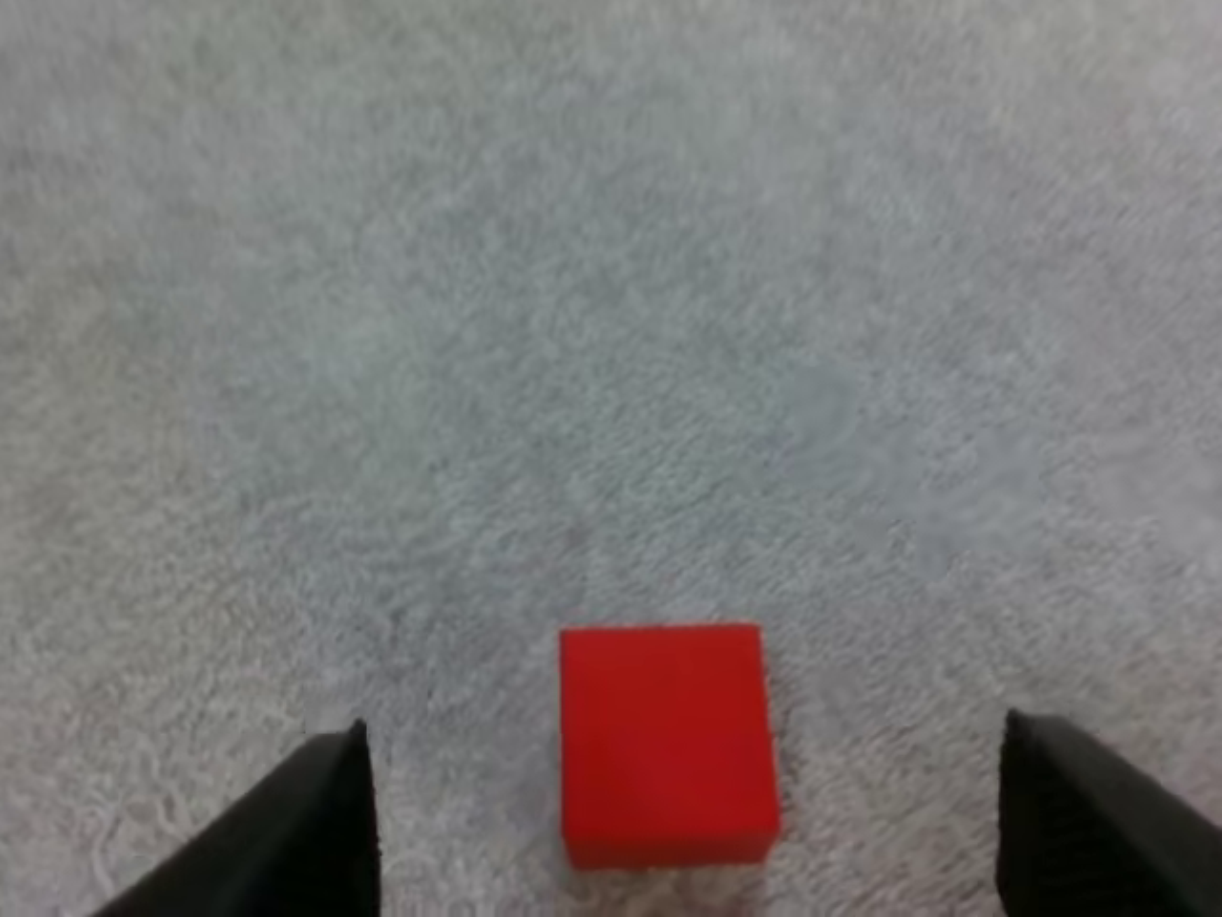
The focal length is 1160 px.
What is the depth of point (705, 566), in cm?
27.1
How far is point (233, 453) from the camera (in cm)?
28.5
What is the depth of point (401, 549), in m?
0.273
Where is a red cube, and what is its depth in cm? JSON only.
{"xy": [669, 768], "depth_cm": 21.2}
